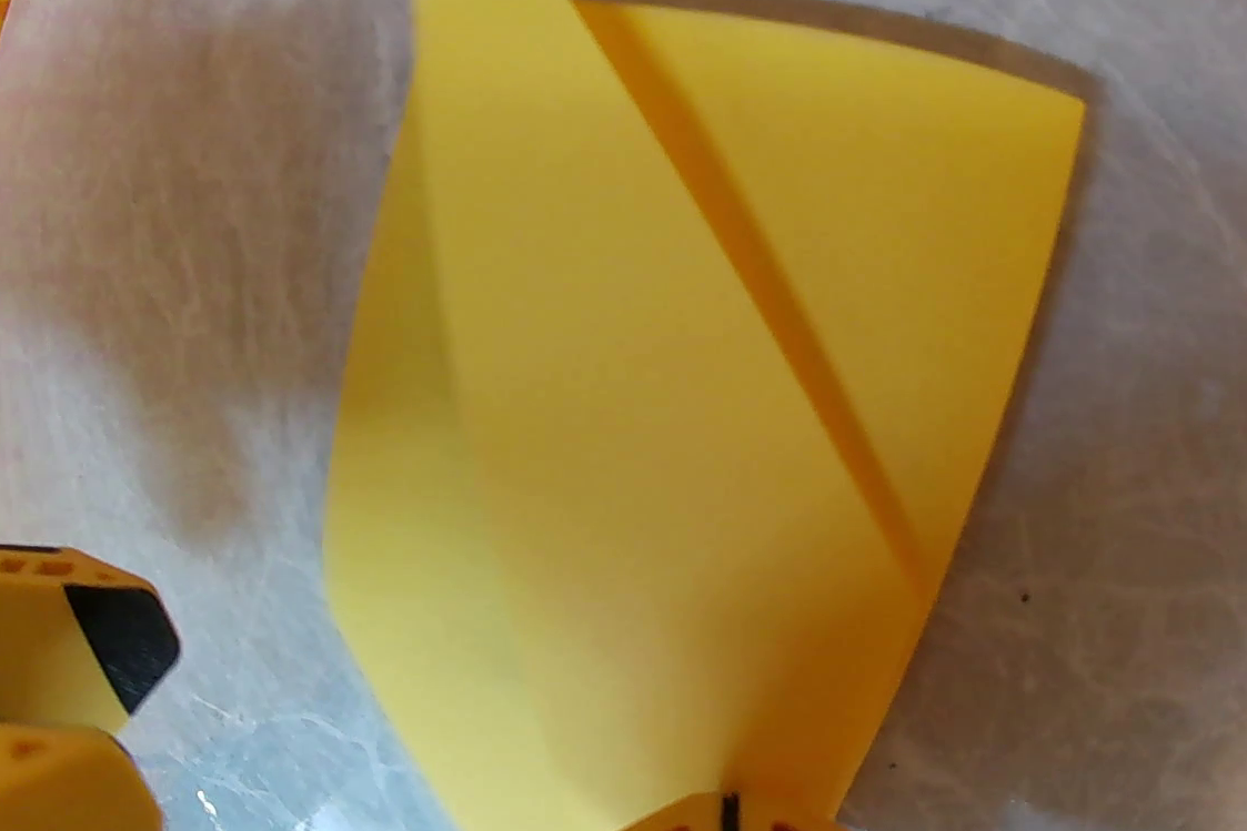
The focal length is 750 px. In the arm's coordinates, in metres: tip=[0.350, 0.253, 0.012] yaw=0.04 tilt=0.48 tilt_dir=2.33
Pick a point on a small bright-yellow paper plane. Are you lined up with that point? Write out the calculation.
Small bright-yellow paper plane: pixel (702, 284)
Going straight down, the gripper lands at: (747, 777)
Error right in the picture ≈ -0.004 m
Error up in the picture ≈ 0.066 m
Picture right, in the arm's axes = (cos(yaw), sin(yaw)) = (cos(0.04), sin(0.04)) = (0.999, 0.040)
Picture up, in the arm's axes = (-sin(yaw), cos(yaw)) = (-0.040, 0.999)
Move = error right × picture right + error up × picture up = -0.004 × (0.999, 0.040) + 0.066 × (-0.040, 0.999) = (-0.007, 0.066) m
Goal = tip + move = (0.350, 0.253) + (-0.007, 0.066) = (0.343, 0.319) m
Length of the move = √((-0.007)² + 0.066²) = 0.066 m
Lined up (within 0.02 m)? 0.066 ≥ 0.02, so no
